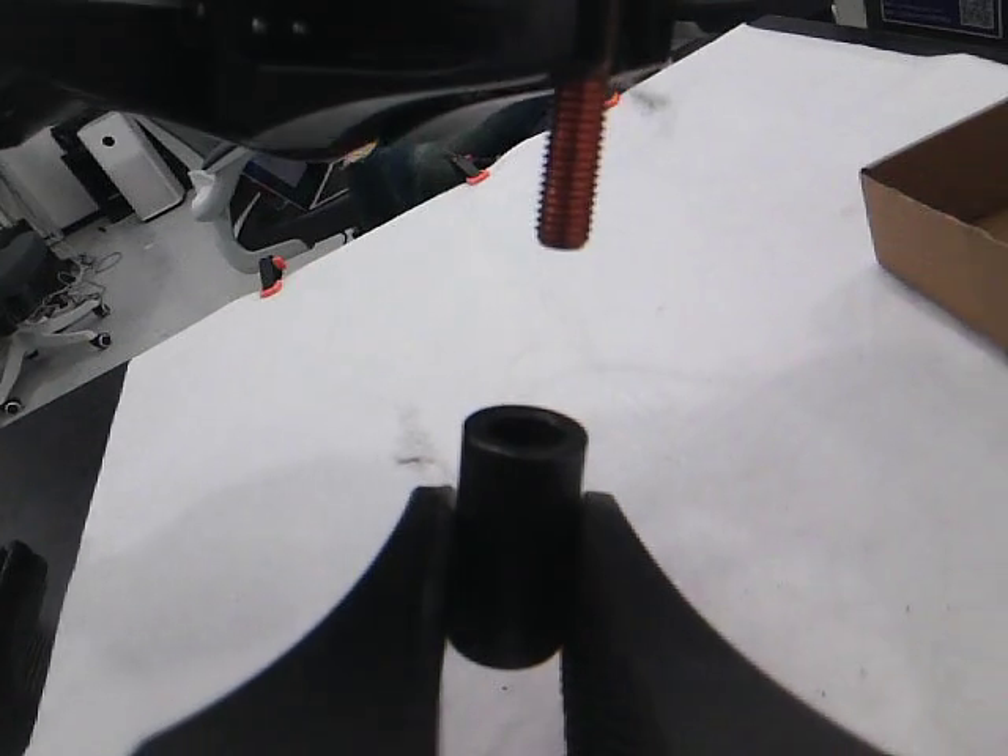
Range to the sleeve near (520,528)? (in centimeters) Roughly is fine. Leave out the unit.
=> 10
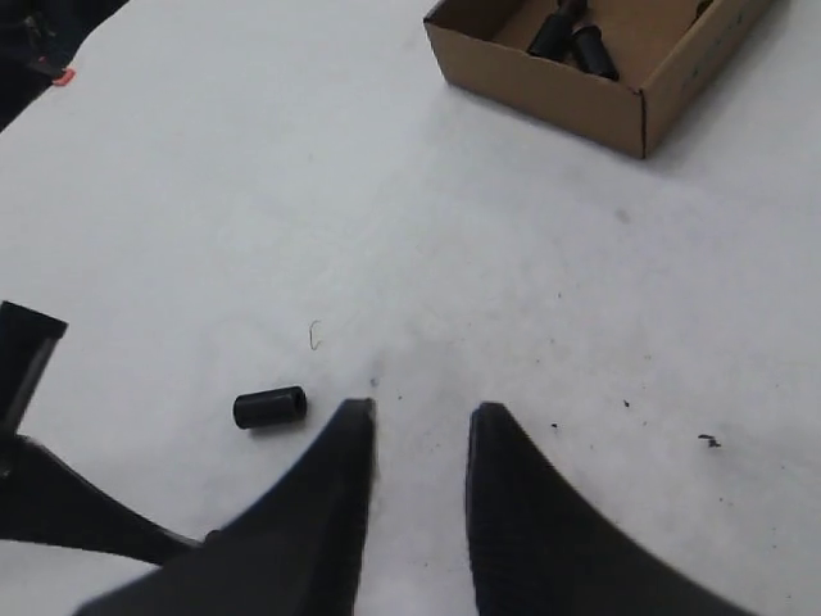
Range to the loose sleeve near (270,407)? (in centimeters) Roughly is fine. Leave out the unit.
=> 33
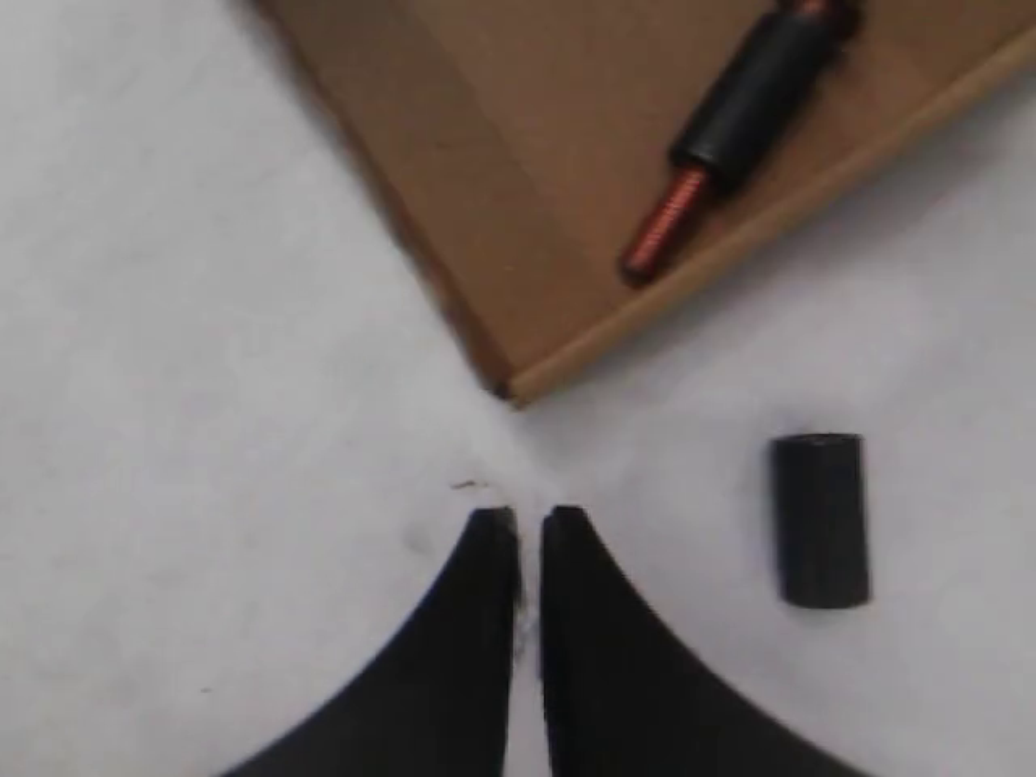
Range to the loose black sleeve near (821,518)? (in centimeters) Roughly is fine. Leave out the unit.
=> 16
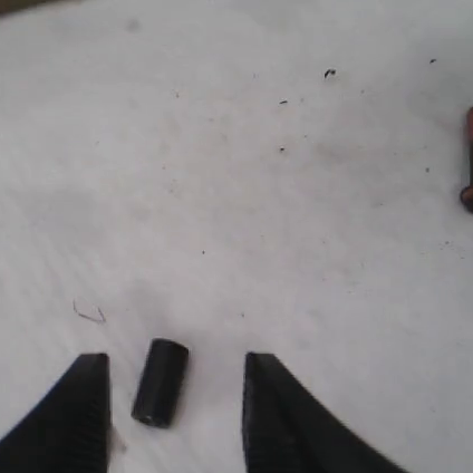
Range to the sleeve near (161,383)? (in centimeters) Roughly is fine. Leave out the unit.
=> 23
